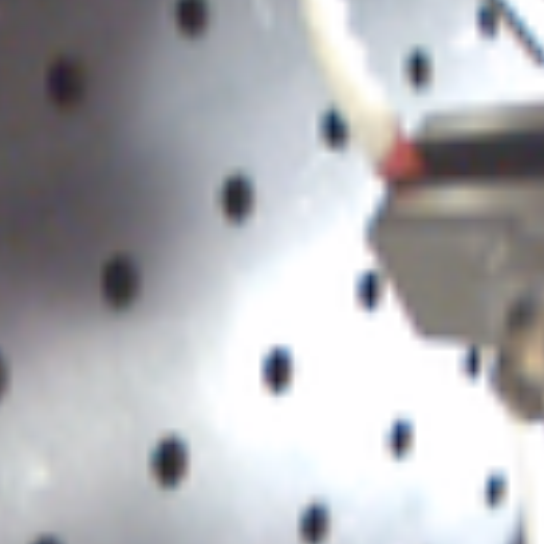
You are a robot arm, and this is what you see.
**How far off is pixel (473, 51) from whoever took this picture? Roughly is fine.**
20 centimeters.

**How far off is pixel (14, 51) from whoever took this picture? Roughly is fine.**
14 centimeters.

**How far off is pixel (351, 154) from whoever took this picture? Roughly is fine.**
18 centimeters.

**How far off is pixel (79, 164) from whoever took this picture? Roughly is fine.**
14 centimeters.

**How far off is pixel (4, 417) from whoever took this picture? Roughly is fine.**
14 centimeters.

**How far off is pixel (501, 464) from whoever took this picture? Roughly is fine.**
22 centimeters.

